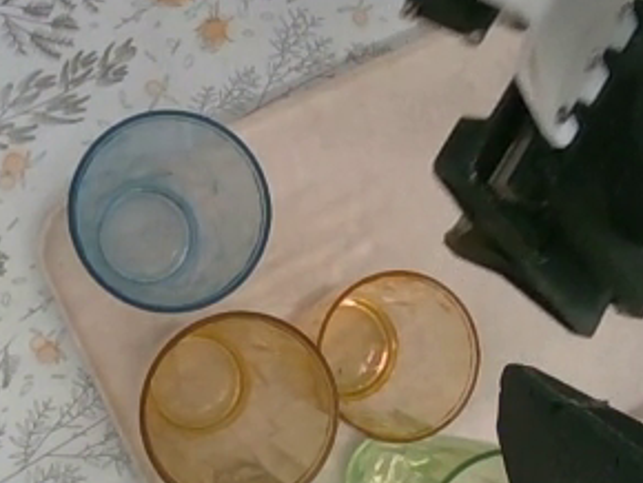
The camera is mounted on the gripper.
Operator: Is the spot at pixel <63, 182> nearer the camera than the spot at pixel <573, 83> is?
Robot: no
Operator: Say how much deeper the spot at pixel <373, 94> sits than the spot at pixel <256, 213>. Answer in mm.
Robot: 162
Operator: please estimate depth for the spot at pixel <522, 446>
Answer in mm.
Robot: 140
